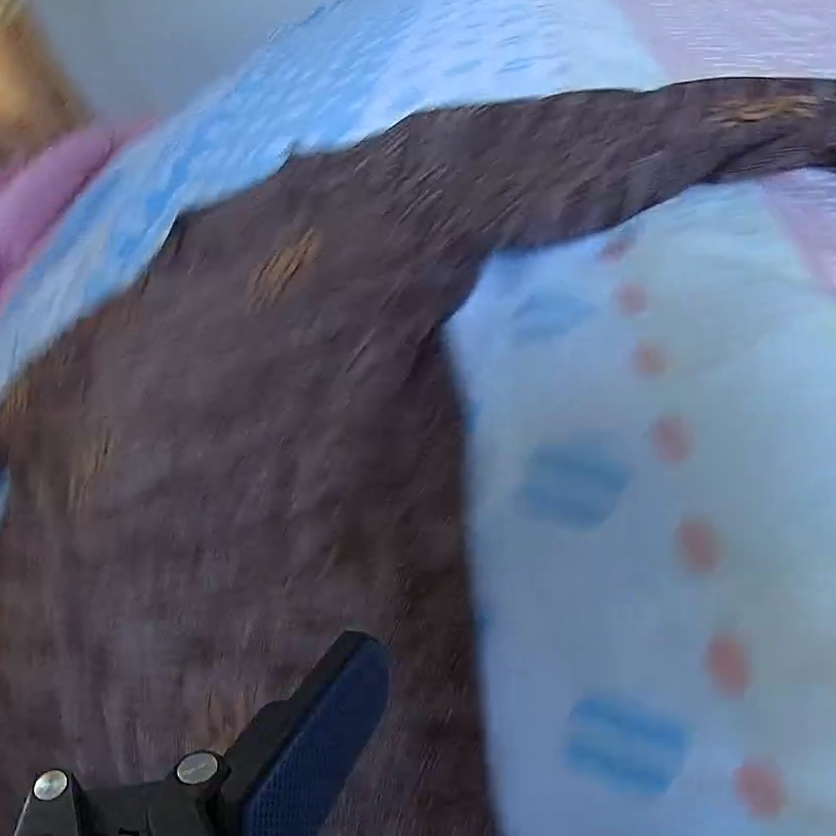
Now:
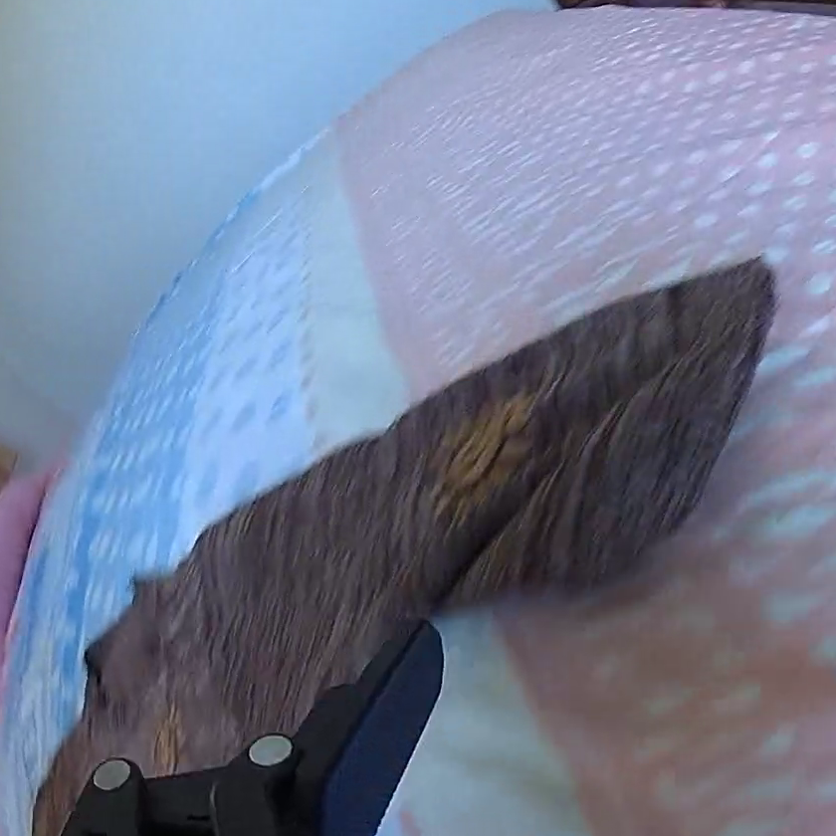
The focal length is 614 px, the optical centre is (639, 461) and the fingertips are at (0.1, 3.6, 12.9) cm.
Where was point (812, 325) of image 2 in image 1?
out of view
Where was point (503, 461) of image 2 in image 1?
[793, 114]
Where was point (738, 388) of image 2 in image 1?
out of view
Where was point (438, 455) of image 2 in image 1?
[721, 105]
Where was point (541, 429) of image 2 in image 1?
[826, 111]
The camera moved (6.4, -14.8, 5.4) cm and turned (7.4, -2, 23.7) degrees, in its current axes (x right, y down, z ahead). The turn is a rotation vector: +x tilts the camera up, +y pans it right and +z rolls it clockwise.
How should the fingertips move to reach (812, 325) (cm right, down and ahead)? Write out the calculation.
Match in image 1: out of view, so can't triangulate
Depth by eye ≈ 19.5 cm
Right of the camera ≈ 5.8 cm
Down from the camera ≈ -4.5 cm
Offset = (right, down, depth) - fingertips = (5.8, -4.5, 19.5) - (0.1, 3.6, 12.9) = (5.7, -8.1, 6.6) cm
Would closing now pinch that exact spot? no
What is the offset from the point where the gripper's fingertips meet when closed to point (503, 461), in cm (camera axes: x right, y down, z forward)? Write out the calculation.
Match in image 1: (793, 114)
Lens distortion: too large to triangulate
Depth by eye ≈ 21.9 cm
Right of the camera = (x - centre x) × depth / focal length = (503 - 639) × 21.9 / 614 = -4.9 cm
Down from the camera = (y - centre y) × depth / focal length = (461 - 461) × 21.9 / 614 = 0.0 cm
Offset = (right, down, depth) - fingertips = (-4.9, 0.0, 21.9) - (0.1, 3.6, 12.9) = (-5.0, -3.6, 9.0) cm
Would closing now pinch that exact spot? no
